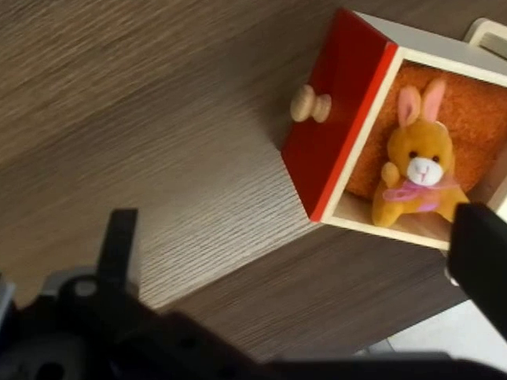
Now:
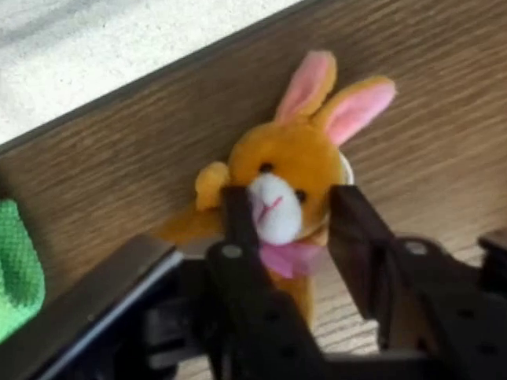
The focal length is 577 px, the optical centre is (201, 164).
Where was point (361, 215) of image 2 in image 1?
on the gripper
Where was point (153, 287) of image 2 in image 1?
on the gripper
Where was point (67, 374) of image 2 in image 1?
on the gripper
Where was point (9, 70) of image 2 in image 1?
out of view
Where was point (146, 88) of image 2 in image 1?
out of view
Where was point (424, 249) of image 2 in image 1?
on the gripper
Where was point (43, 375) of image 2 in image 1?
on the gripper
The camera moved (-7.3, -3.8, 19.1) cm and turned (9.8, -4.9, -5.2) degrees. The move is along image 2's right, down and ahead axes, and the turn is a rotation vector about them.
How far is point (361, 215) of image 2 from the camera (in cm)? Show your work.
In image 1: it moves with the camera, so can't triangulate
Depth by eye ≈ 14.9 cm
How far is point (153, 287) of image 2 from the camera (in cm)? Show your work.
In image 1: it moves with the camera, so can't triangulate
Depth by eye ≈ 11.3 cm
